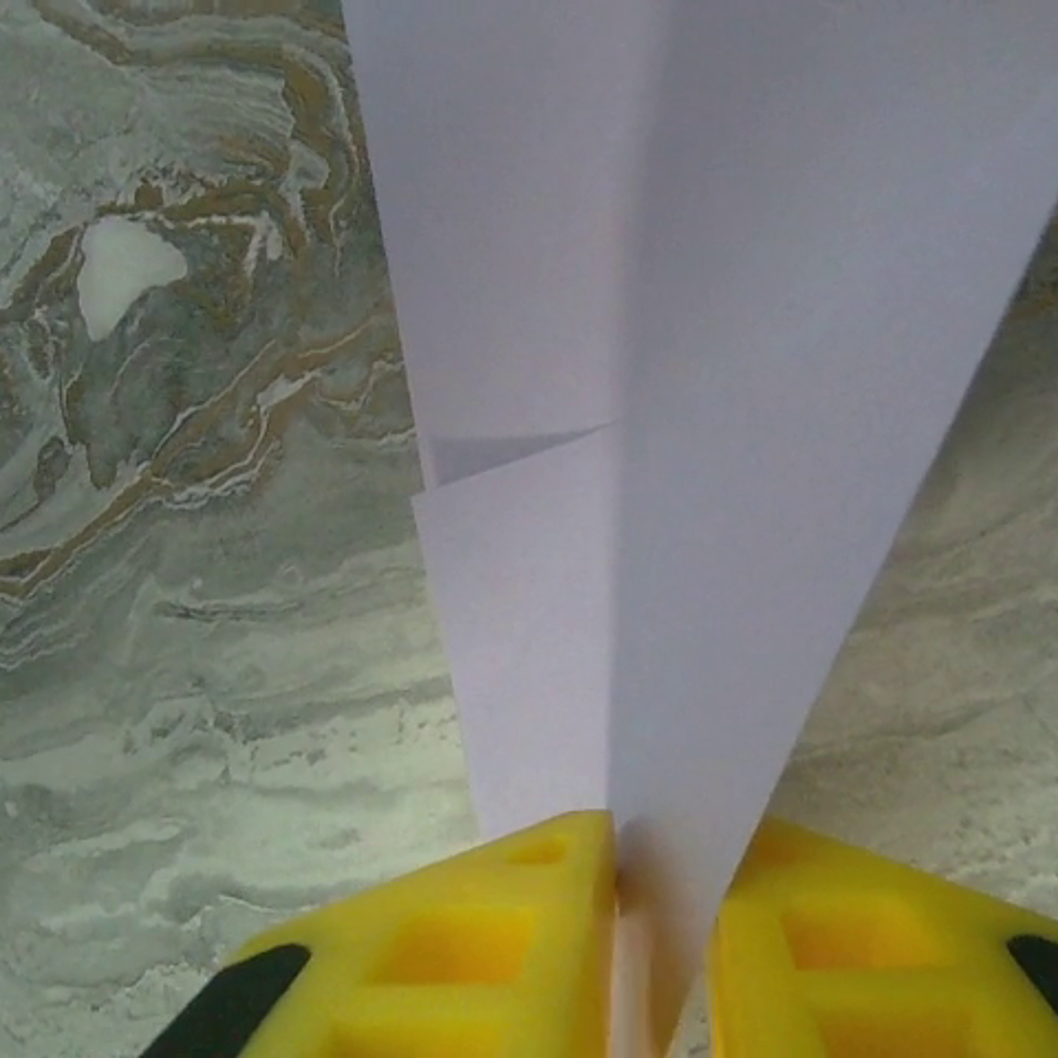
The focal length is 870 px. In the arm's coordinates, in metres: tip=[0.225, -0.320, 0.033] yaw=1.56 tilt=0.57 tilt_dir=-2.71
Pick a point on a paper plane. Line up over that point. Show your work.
Paper plane: pixel (805, 331)
Where the gripper would land: (651, 855)
Offset right in the picture ≈ 0.016 m
Offset up in the picture ≈ 0.059 m
Picture right, in the arm's axes = (cos(yaw), sin(yaw)) = (cos(1.56), sin(1.56)) = (0.011, 1.000)
Picture up, in the arm's axes = (-sin(yaw), cos(yaw)) = (-1.000, 0.011)
Move = offset right × picture right + offset up × picture up = 0.016 × (0.011, 1.000) + 0.059 × (-1.000, 0.011) = (-0.059, 0.017) m
Target = tip + move = (0.225, -0.320) + (-0.059, 0.017) = (0.166, -0.303) m
Distance to move = √((-0.059)² + 0.017²) = 0.061 m
Lined up before moving (within 0.02 m)? 0.061 ≥ 0.02, so no
